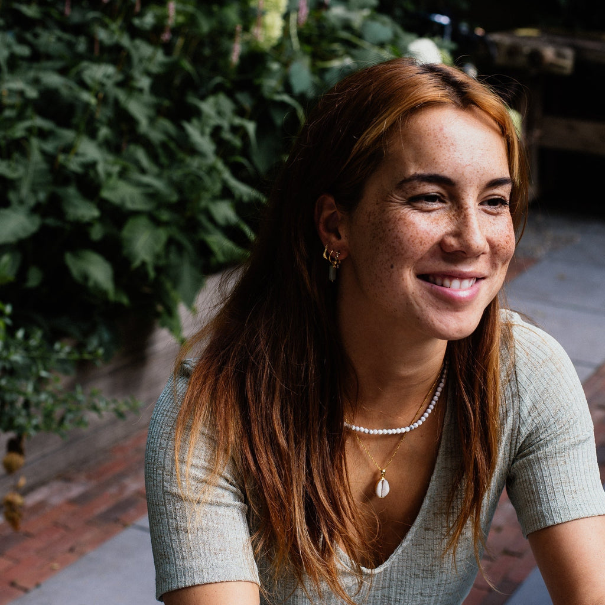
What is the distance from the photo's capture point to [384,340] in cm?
168

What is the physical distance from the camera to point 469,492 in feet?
5.55

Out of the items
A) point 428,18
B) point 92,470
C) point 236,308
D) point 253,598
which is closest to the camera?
point 253,598

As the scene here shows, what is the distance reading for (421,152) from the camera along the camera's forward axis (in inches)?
59.4

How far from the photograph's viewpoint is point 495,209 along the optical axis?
156 centimetres

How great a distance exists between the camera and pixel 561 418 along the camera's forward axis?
171 centimetres

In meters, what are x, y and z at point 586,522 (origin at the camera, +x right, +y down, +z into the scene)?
(0.56, 0.43, 1.63)

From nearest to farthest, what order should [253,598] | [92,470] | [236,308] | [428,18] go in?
1. [253,598]
2. [236,308]
3. [92,470]
4. [428,18]

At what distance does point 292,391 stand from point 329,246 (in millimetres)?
305

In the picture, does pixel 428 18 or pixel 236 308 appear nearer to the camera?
pixel 236 308

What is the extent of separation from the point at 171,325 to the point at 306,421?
1.98m

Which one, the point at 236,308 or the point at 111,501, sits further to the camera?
the point at 111,501

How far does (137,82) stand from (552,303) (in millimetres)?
3227

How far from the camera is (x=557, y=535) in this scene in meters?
1.64

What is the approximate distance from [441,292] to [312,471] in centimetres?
45

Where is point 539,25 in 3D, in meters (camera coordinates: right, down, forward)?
(2.42, -2.83, 8.45)

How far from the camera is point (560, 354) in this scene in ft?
5.93

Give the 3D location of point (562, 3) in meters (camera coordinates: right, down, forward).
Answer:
(2.55, -2.93, 8.09)

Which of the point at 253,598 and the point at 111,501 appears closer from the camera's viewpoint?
the point at 253,598

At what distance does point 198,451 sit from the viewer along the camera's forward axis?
5.13 feet

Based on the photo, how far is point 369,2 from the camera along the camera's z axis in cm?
456

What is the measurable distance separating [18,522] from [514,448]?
2.06 m

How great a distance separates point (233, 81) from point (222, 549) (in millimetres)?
3046
